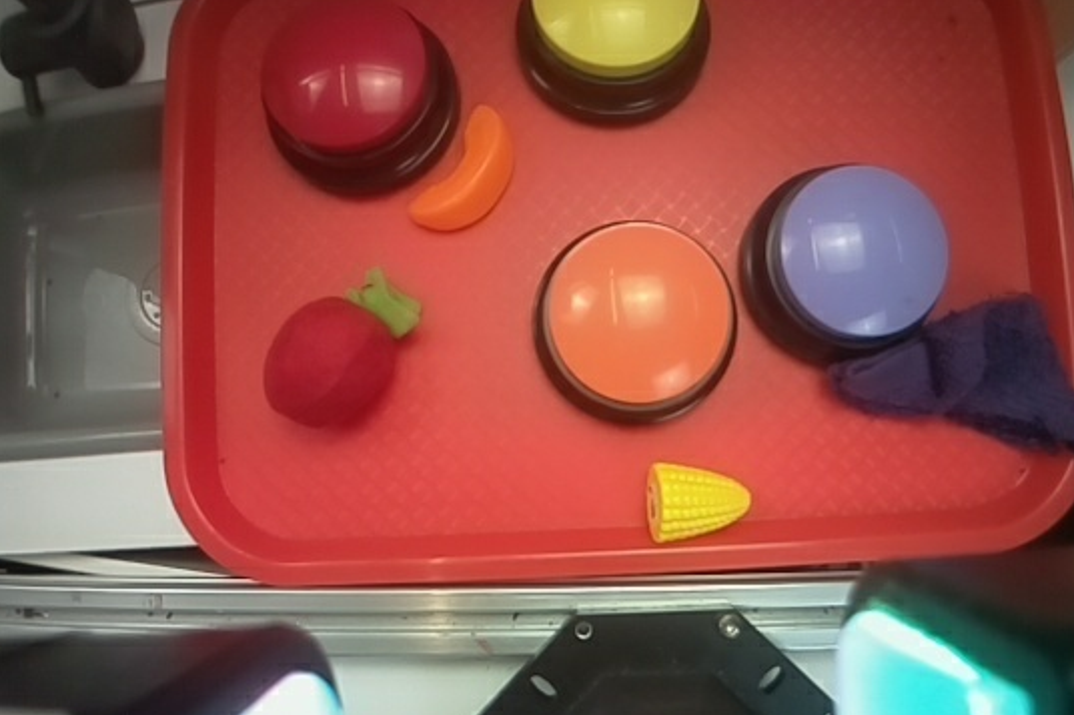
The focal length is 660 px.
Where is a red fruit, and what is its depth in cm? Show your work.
Position in the image: (333, 361)
Opposite edges: (301, 423), (377, 271)
Span in the image = √((377 − 301)² + (423 − 271)²) = 170 px
Actual span ≈ 6.9 cm
Depth = focal length × actual span / span in the image = 660 × 6.9 / 170 = 26.8 cm
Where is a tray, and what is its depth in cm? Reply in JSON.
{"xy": [594, 523], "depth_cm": 29.0}
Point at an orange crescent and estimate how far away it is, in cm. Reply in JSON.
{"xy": [473, 171], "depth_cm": 28.0}
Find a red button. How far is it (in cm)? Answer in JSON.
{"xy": [355, 89], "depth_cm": 26.0}
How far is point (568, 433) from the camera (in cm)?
29.2
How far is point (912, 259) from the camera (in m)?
0.271
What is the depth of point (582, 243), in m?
0.261
